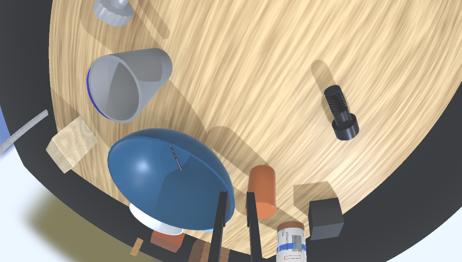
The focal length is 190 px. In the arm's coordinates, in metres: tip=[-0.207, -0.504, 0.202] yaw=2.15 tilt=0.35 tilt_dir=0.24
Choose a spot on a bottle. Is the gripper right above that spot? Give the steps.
Bottle: pixel (291, 242)
Where the gripper would land: (248, 127)
Offset right in the image ~ 0.095 m
Offset up in the image ~ -0.209 m
Image right, in the arm's axes = (cos(yaw), sin(yaw)) = (cos(2.15), sin(2.15)) = (-0.547, 0.837)
Image up, in the arm's axes = (-sin(yaw), cos(yaw)) = (-0.837, -0.547)
Move = offset right * image right + offset up * image up = 0.095 * (-0.547, 0.837) + (-0.209) * (-0.837, -0.547) = (0.123, 0.194) m
Target = tip + move = (-0.207, -0.504) + (0.123, 0.194) = (-0.084, -0.310) m
Distance to move = sqrt(0.123**2 + 0.194**2) = 0.230 m
Lined up (within 0.02 m)? 0.230 >= 0.02, so no
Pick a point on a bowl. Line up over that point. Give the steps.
Bowl: pixel (164, 180)
Where the gripper would land: (248, 127)
Offset right in the image ~ -0.135 m
Offset up in the image ~ -0.110 m
Image right, in the arm's axes = (cos(yaw), sin(yaw)) = (cos(2.15), sin(2.15)) = (-0.547, 0.837)
Image up, in the arm's axes = (-sin(yaw), cos(yaw)) = (-0.837, -0.547)
Move = offset right * image right + offset up * image up = -0.135 * (-0.547, 0.837) + (-0.110) * (-0.837, -0.547) = (0.166, -0.053) m
Target = tip + move = (-0.207, -0.504) + (0.166, -0.053) = (-0.041, -0.557) m
Distance to move = sqrt(0.166**2 + (-0.053)**2) = 0.174 m
Already lined up (within 0.02 m)? 0.174 >= 0.02, so no
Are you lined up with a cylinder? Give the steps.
Cylinder: pixel (263, 190)
Where the gripper would land: (248, 127)
Offset right in the image ~ 0.025 m
Offset up in the image ~ -0.061 m
Image right, in the arm's axes = (cos(yaw), sin(yaw)) = (cos(2.15), sin(2.15)) = (-0.547, 0.837)
Image up, in the arm's axes = (-sin(yaw), cos(yaw)) = (-0.837, -0.547)
Move = offset right * image right + offset up * image up = 0.025 * (-0.547, 0.837) + (-0.061) * (-0.837, -0.547) = (0.037, 0.054) m
Target = tip + move = (-0.207, -0.504) + (0.037, 0.054) = (-0.170, -0.450) m
Distance to move = sqrt(0.037**2 + 0.054**2) = 0.065 m
Lined up (within 0.02 m)? 0.065 >= 0.02, so no
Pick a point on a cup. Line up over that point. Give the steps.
Cup: pixel (122, 85)
Where the gripper would land: (248, 127)
Offset right in the image ~ -0.135 m
Offset up in the image ~ 0.068 m
Image right, in the arm's axes = (cos(yaw), sin(yaw)) = (cos(2.15), sin(2.15)) = (-0.547, 0.837)
Image up, in the arm's axes = (-sin(yaw), cos(yaw)) = (-0.837, -0.547)
Move = offset right * image right + offset up * image up = -0.135 * (-0.547, 0.837) + 0.068 * (-0.837, -0.547) = (0.017, -0.150) m
Target = tip + move = (-0.207, -0.504) + (0.017, -0.150) = (-0.190, -0.654) m
Distance to move = sqrt(0.017**2 + (-0.150)**2) = 0.151 m
Already lined up (within 0.02 m)? 0.151 >= 0.02, so no
